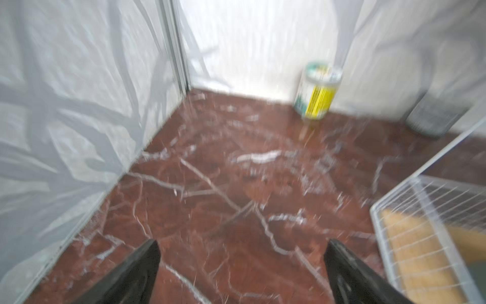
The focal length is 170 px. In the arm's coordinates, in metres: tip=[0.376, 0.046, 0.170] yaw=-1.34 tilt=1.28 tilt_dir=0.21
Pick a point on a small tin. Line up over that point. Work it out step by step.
Small tin: at (316, 90)
Where the gripper would land: (233, 295)
Gap right in the image ≈ 0.162 m
Gap up in the image ≈ 0.308 m
Image right, in the arm's axes = (cos(yaw), sin(yaw)) = (cos(-1.34), sin(-1.34)) = (0.229, -0.973)
Image up, in the arm's axes = (-sin(yaw), cos(yaw)) = (0.973, 0.229)
Move = gap right × image right + gap up × image up = 0.162 × (0.229, -0.973) + 0.308 × (0.973, 0.229) = (0.337, -0.087) m
New position = tip + move = (0.376, 0.046) + (0.337, -0.087) = (0.713, -0.041) m
Length of the move = √(0.337² + (-0.087)²) = 0.348 m
Lined up before the move (within 0.02 m)? 0.348 ≥ 0.02, so no
